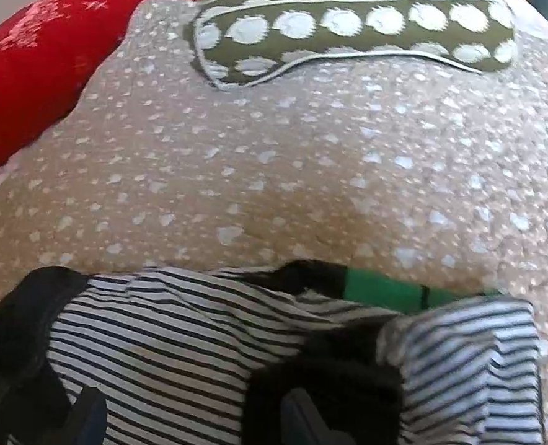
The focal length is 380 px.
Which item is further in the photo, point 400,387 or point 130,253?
point 130,253

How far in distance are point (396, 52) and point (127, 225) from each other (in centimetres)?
35.4

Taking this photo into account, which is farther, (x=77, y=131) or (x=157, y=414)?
(x=77, y=131)

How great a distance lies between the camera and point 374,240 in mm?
233

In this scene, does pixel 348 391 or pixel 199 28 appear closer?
pixel 348 391

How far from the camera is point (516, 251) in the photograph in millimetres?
211

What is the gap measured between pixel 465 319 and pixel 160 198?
240mm

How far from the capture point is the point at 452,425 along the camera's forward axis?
12.8cm

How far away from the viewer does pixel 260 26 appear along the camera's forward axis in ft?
1.238

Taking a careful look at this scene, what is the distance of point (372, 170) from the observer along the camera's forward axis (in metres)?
0.281

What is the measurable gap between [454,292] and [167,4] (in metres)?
0.634

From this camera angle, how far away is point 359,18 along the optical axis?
0.371m

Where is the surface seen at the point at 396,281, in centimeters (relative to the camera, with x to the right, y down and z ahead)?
(6.7, 2.9, 19.7)

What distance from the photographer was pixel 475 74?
38.3 centimetres

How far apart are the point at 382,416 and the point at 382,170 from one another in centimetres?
19.0

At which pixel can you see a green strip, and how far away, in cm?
(385,290), 19.0 cm

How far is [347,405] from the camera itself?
138 millimetres

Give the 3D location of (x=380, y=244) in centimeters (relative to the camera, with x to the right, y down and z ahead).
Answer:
(6.6, 1.2, 23.0)
